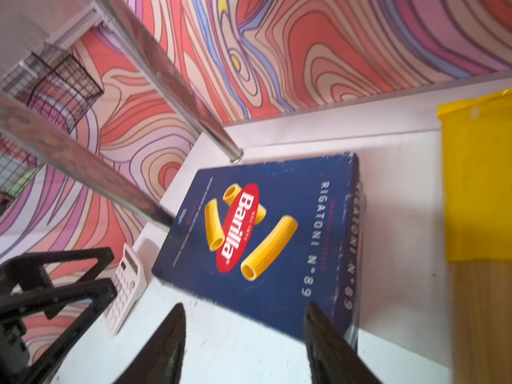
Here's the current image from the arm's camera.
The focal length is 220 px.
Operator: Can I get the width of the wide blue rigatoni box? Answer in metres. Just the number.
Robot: 0.139
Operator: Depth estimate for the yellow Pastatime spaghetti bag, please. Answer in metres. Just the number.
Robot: 0.160
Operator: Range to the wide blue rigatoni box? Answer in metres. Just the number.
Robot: 0.184
